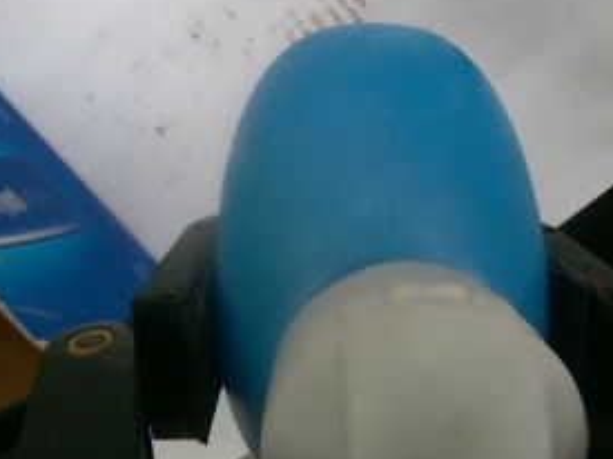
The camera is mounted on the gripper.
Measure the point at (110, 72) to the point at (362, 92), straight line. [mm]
It's about 340 millimeters.
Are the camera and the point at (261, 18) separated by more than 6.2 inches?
Yes
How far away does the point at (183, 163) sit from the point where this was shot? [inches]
Roughly 15.1 inches from the viewpoint.
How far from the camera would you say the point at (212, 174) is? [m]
Maybe 0.385 meters.
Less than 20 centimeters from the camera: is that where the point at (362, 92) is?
Yes
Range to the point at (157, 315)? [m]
Depth: 0.075 meters.
